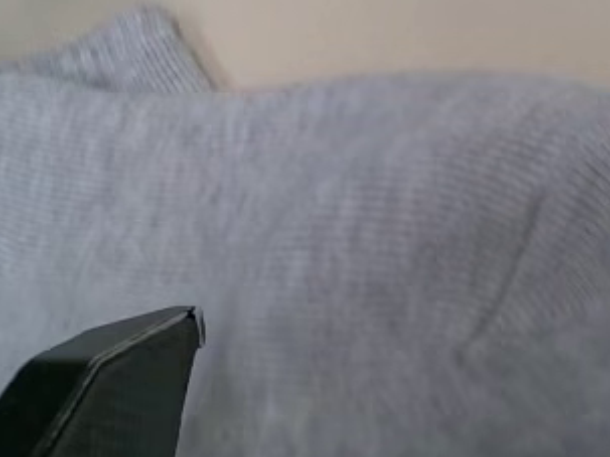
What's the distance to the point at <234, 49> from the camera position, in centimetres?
17.9 centimetres
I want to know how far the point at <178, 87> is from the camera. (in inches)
6.6 inches
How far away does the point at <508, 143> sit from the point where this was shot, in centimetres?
9.8 centimetres
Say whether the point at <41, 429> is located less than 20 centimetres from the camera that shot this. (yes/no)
yes
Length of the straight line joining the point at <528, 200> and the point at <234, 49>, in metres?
0.101 metres
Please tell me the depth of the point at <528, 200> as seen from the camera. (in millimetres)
95 millimetres
